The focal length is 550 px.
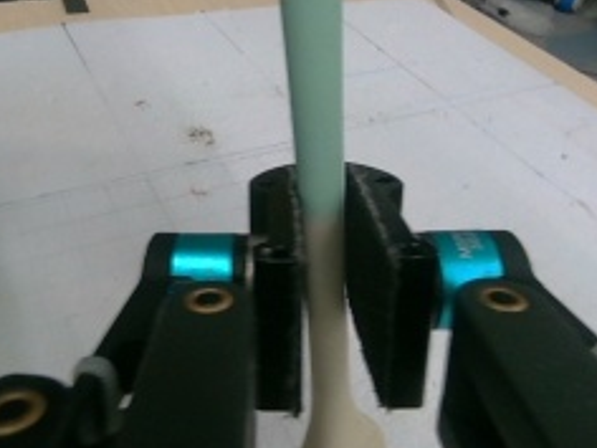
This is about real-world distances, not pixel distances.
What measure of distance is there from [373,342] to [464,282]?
0.02m

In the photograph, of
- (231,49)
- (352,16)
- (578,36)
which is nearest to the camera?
(231,49)

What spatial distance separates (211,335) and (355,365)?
198 mm

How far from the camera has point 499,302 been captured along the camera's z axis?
0.07 metres

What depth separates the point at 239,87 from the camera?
1.315 feet

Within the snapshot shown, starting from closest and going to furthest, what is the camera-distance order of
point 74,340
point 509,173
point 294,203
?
point 294,203 → point 74,340 → point 509,173

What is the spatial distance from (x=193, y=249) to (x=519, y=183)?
0.34m

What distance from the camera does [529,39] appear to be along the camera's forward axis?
228.8 centimetres

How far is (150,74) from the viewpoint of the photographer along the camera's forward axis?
1.290 feet

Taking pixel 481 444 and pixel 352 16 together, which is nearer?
pixel 481 444

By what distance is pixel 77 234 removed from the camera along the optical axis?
273 millimetres

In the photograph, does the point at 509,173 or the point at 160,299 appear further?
the point at 509,173

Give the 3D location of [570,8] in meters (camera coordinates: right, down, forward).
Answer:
(1.278, -1.017, 2.607)

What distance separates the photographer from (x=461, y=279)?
78 millimetres

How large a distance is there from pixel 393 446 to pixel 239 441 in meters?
0.20

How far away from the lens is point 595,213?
36.5cm

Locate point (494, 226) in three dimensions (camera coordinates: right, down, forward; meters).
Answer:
(0.116, 0.001, 0.337)

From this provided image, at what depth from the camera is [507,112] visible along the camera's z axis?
0.44 meters

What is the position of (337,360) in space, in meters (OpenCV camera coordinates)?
(0.007, 0.025, 0.104)

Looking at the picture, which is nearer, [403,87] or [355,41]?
[403,87]

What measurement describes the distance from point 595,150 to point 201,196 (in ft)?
0.99

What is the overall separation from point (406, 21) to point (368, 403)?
424 mm

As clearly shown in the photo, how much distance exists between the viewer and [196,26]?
0.46 metres
